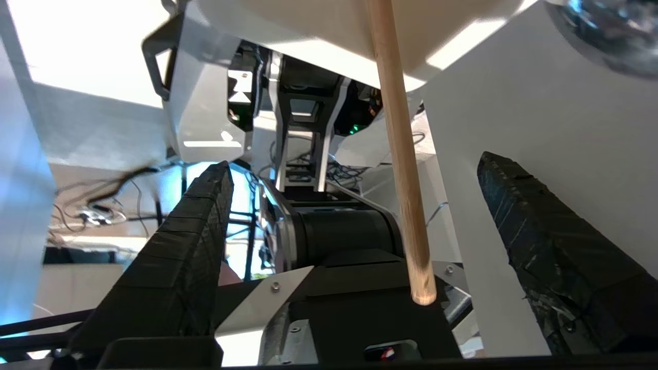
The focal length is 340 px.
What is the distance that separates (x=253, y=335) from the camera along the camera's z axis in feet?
1.09

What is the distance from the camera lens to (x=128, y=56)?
86.2cm

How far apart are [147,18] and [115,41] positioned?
0.384 feet

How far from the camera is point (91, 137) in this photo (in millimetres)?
1165

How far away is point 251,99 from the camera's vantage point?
2.354 feet

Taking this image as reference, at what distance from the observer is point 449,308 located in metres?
0.43

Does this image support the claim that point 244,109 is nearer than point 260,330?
No

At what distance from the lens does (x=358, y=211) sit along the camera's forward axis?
1.668 ft

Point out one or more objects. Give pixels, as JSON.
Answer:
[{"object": "light wooden chopstick", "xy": [398, 154]}]

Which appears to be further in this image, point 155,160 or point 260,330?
point 155,160

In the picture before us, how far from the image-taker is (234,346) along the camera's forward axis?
1.096 ft

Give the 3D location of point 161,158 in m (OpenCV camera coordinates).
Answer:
(-0.671, -0.124, 1.346)

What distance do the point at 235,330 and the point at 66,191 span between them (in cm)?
165.4

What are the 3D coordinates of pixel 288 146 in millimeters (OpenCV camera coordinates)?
(-93, -100, 792)

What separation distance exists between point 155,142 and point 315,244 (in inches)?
40.59

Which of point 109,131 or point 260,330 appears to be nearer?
point 260,330

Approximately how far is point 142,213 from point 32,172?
98.1 cm

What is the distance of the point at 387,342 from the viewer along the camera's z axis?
34.3 cm
